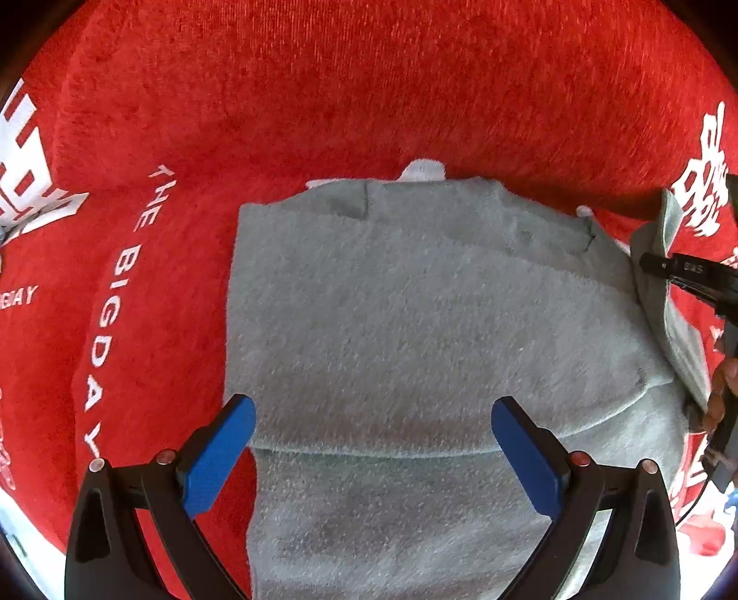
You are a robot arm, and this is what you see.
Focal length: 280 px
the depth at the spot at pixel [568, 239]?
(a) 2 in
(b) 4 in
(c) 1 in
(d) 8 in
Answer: (d)
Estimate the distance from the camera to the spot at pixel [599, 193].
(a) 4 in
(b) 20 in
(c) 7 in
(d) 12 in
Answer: (c)
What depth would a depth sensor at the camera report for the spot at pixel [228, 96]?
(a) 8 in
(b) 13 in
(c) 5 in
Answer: (c)
